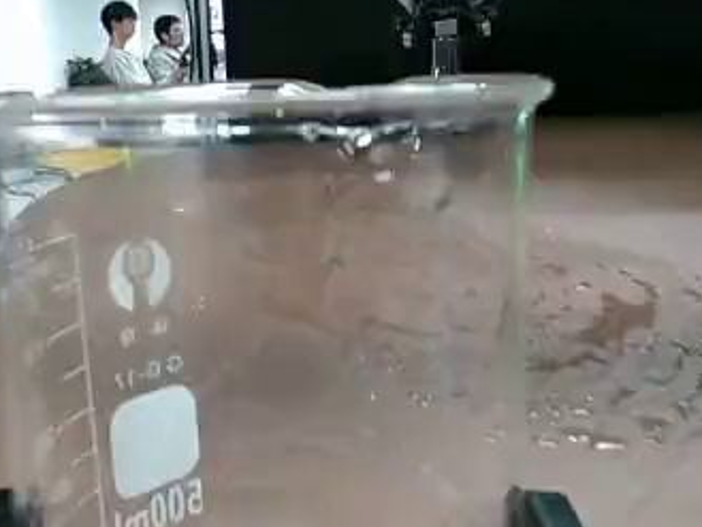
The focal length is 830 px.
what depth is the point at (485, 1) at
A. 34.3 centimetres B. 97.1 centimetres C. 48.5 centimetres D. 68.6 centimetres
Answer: B
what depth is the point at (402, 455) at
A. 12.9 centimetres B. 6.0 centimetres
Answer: A
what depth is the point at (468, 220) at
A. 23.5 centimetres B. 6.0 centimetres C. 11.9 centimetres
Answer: C
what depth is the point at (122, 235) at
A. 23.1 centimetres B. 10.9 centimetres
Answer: B
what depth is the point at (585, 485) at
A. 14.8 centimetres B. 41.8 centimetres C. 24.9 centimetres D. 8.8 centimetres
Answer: C
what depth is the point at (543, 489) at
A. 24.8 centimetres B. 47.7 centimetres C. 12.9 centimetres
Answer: A
